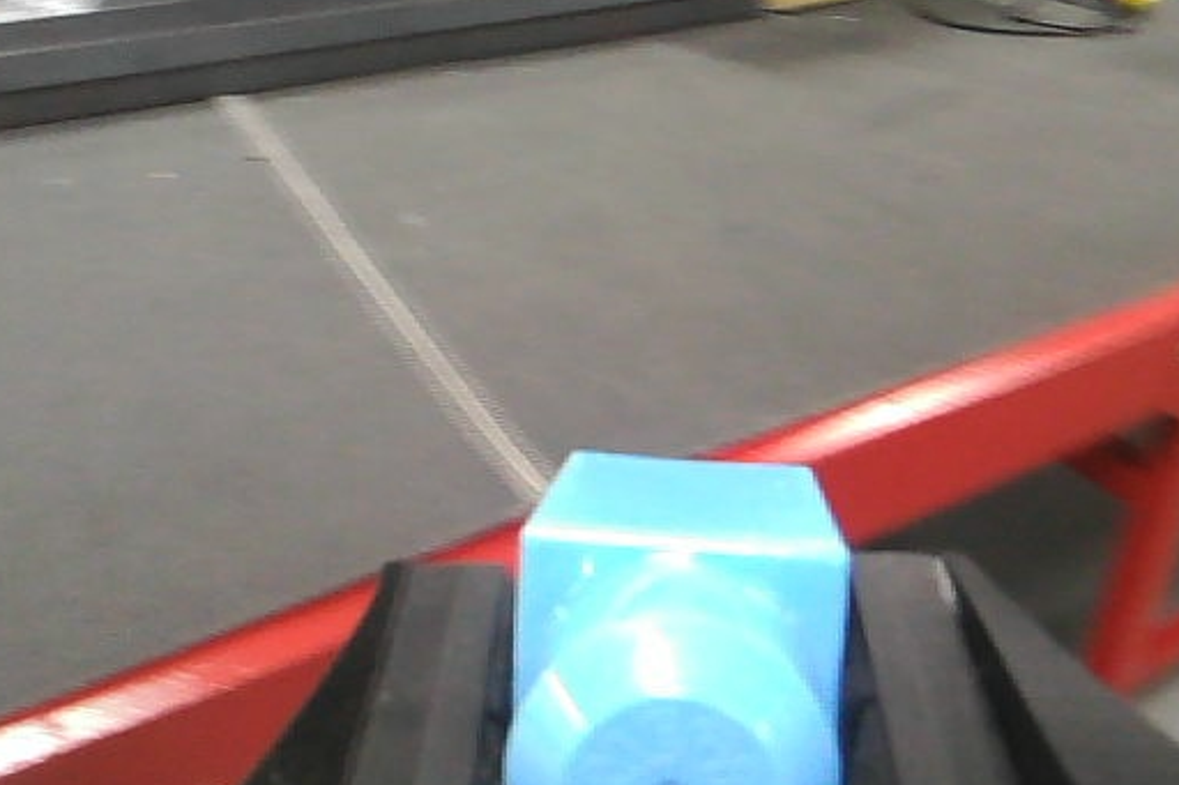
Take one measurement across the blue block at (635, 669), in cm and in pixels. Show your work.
Real size ≈ 3.0 cm
Edges: (513, 663), (847, 680)
Size in the image = √((847 - 513)² + (680 - 663)²) = 334 px
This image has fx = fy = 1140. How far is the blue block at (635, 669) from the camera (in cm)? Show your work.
Depth = focal length · real size / size in the image = 1140 · 3.0 / 334 = 10.2 cm
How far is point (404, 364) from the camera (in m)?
0.831
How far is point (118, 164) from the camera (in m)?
1.168
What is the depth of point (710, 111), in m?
1.300
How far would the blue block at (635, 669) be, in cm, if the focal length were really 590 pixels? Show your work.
Depth = focal length · real size / size in the image = 590 · 3.0 / 334 = 5.3 cm
